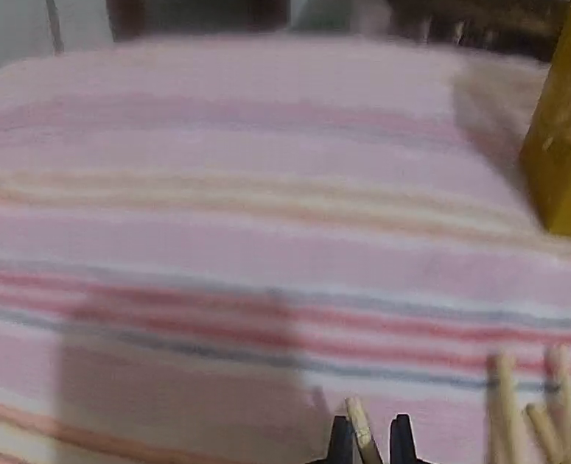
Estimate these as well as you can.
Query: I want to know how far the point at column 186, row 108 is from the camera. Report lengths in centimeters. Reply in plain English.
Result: Depth: 28.5 cm.
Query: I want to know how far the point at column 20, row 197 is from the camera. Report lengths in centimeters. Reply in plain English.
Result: Approximately 23.8 cm.
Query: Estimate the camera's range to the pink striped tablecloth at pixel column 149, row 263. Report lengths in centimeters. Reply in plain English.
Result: 19.6 cm from the camera.
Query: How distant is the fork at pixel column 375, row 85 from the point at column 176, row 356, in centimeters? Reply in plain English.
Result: There isn't a fork in this view.
